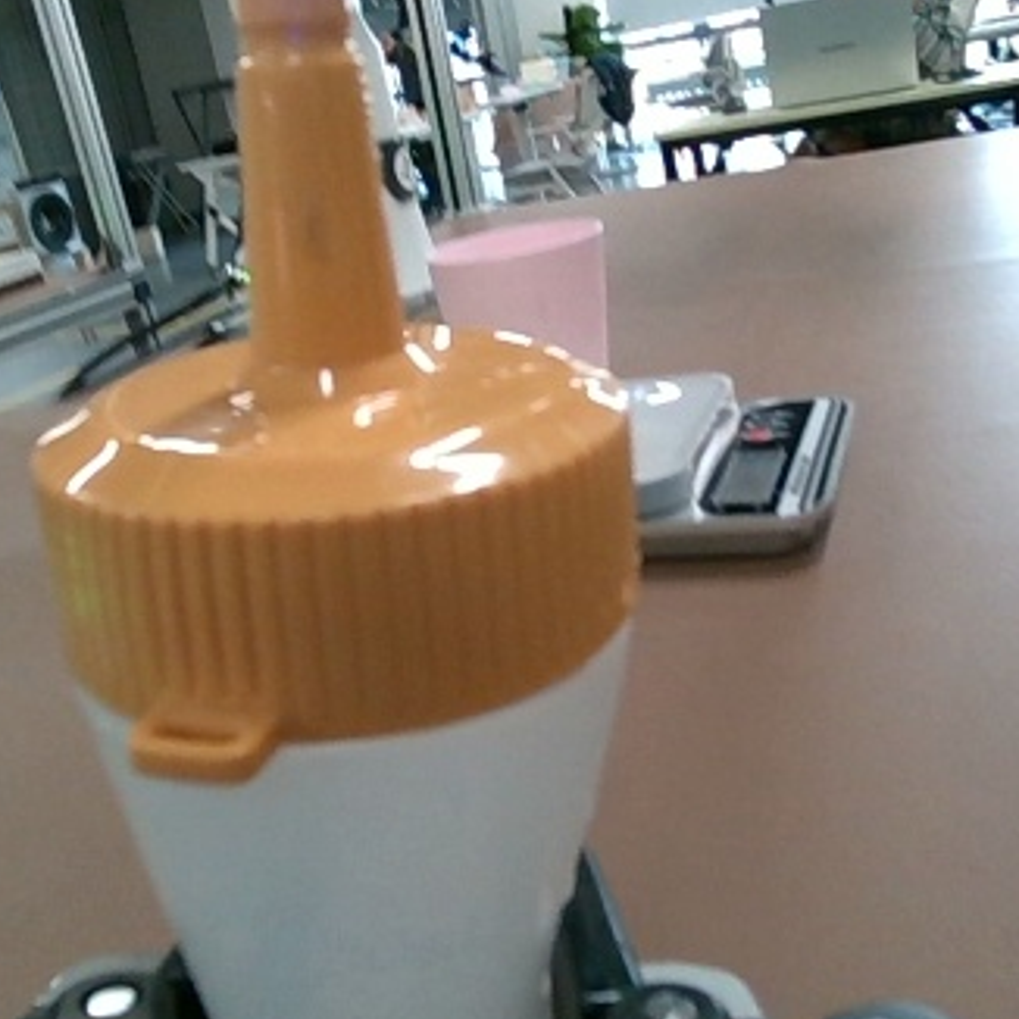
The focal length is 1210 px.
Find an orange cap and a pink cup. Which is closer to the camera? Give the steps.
Orange cap: at (345, 526), depth ≈ 8.9 cm
Pink cup: at (532, 276), depth ≈ 47.7 cm
Comparison: 8.9 < 47.7
Closer to the camera: orange cap
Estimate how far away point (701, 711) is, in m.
0.360
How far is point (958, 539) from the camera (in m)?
0.440
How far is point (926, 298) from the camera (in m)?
0.782
